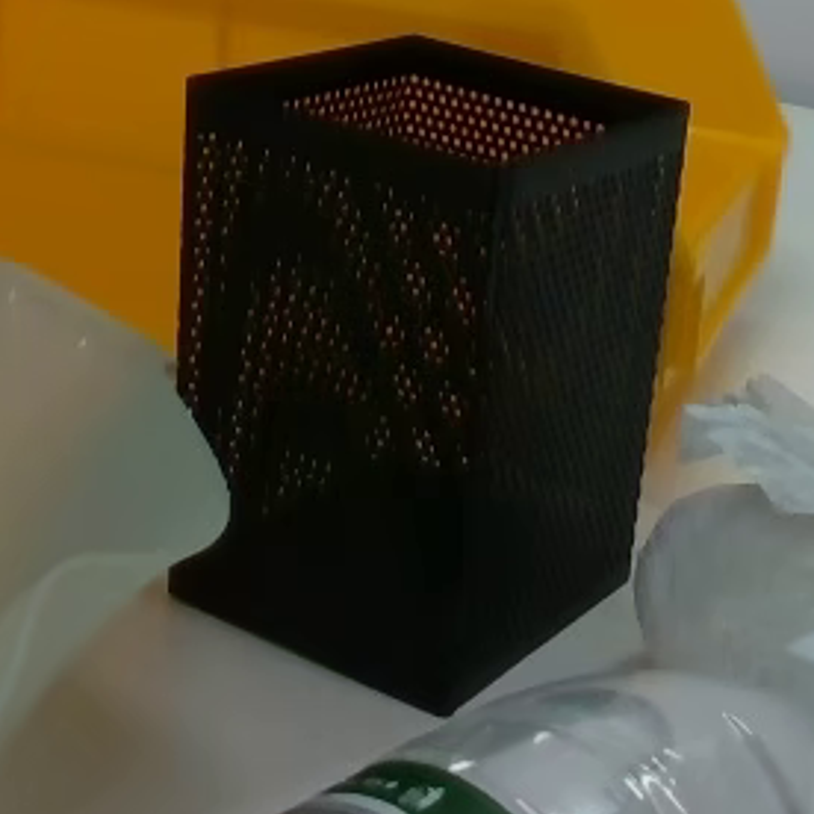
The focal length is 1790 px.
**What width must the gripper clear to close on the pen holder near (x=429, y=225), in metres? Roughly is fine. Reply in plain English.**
The real width of the pen holder near (x=429, y=225) is roughly 0.10 metres.

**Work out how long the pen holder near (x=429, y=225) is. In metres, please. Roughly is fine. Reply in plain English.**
The overall length of the pen holder near (x=429, y=225) works out to 0.13 metres.

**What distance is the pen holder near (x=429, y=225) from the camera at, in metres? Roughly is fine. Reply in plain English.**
Along the camera's viewing axis, the pen holder near (x=429, y=225) is 0.30 metres out.

